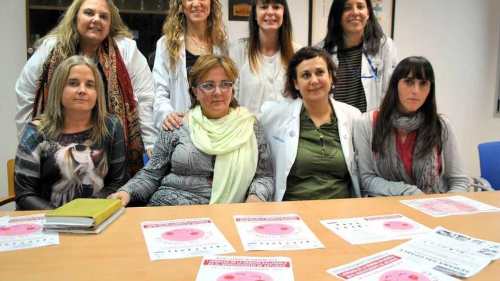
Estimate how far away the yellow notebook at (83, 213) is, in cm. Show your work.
Opposite edges: (45, 213), (114, 213)
Physical size ≈ 24.0 cm
Apparent size = 114 - 45 = 69 px
Focal length ≈ 400 px
Distance from the camera = focal length · physical size / apparent size = 400 · 24.0 / 69 = 139.1 cm
